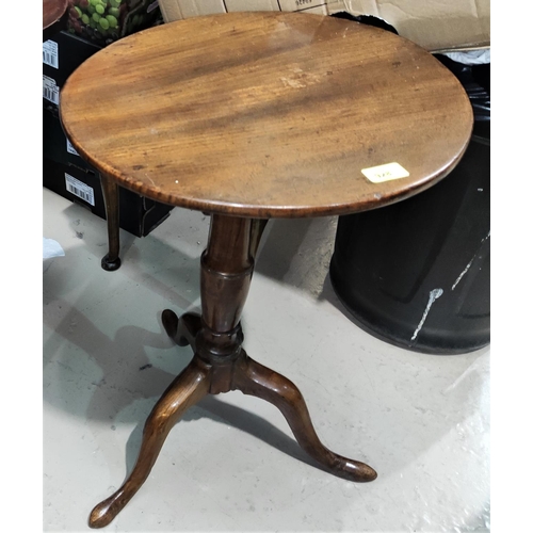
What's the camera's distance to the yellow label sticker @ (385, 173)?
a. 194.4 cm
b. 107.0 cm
b
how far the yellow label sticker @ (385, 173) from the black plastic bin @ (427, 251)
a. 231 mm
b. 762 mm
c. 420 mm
c
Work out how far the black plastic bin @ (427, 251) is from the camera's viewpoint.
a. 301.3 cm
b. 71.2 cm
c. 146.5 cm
c
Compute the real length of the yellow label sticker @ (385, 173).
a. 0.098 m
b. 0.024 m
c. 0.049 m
c
